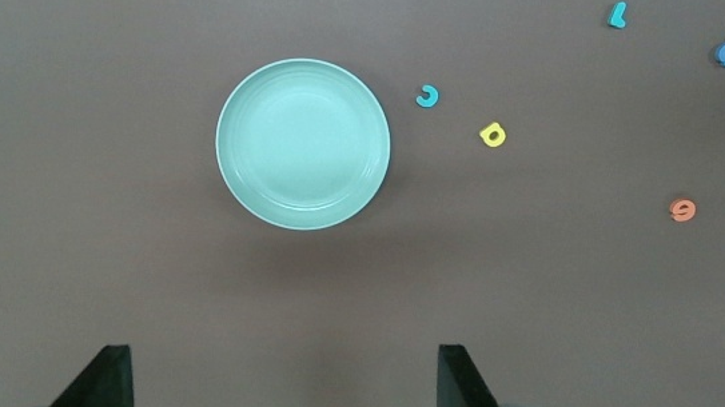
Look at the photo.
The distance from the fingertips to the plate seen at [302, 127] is 44.7 centimetres.
